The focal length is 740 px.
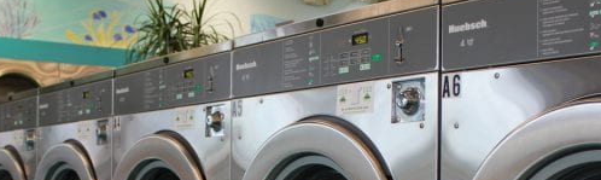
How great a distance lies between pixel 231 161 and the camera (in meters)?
2.09

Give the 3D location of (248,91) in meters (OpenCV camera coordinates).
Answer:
(-0.15, 0.00, 2.06)

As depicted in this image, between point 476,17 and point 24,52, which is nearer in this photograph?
point 476,17

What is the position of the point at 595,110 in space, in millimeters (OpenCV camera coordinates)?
(457, 32, 1142)

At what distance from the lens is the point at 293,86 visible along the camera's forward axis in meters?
1.87

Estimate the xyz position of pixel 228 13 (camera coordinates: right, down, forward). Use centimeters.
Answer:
(-68, -72, 699)

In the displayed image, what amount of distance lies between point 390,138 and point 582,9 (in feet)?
1.61

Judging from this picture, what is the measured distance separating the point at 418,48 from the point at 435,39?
1.9 inches

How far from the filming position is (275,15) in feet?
24.2

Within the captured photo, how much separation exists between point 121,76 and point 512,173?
1.85 metres

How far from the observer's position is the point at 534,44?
1305mm

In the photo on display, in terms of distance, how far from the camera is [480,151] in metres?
1.36

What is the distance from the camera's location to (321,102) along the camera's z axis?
5.81 ft

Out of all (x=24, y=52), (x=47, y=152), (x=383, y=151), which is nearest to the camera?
(x=383, y=151)

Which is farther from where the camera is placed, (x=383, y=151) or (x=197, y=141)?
(x=197, y=141)

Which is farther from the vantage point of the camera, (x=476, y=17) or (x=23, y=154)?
(x=23, y=154)

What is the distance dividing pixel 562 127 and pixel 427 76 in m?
0.37

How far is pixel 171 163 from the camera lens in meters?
2.31

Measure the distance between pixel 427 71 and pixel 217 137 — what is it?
848 millimetres

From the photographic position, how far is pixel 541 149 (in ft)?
3.96

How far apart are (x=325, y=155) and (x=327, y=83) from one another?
0.18 m

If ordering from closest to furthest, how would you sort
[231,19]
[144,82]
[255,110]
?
1. [255,110]
2. [144,82]
3. [231,19]

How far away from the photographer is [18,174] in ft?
11.5
